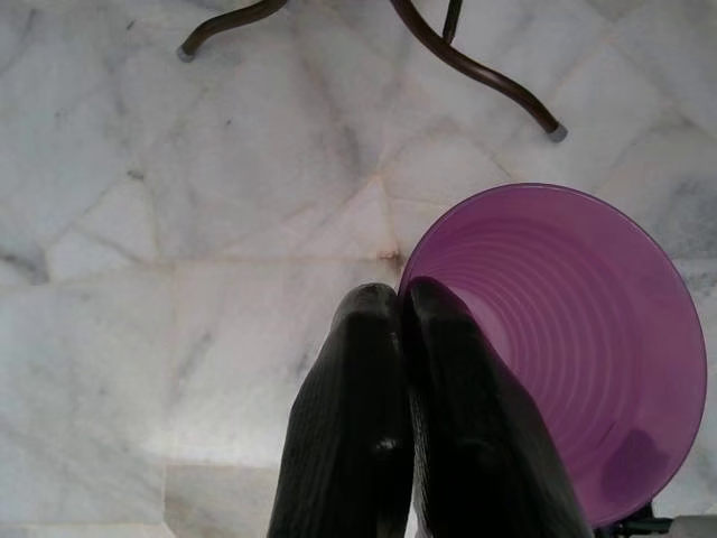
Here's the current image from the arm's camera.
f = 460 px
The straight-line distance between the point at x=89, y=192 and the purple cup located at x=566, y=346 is 0.84 m.
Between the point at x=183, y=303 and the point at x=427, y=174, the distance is 0.44 m.
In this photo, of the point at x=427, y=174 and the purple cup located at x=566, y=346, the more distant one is the point at x=427, y=174.
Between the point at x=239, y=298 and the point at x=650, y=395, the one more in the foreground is the point at x=650, y=395.
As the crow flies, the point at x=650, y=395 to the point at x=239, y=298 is 0.66 m.
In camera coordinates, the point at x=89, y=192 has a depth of 0.77 m.
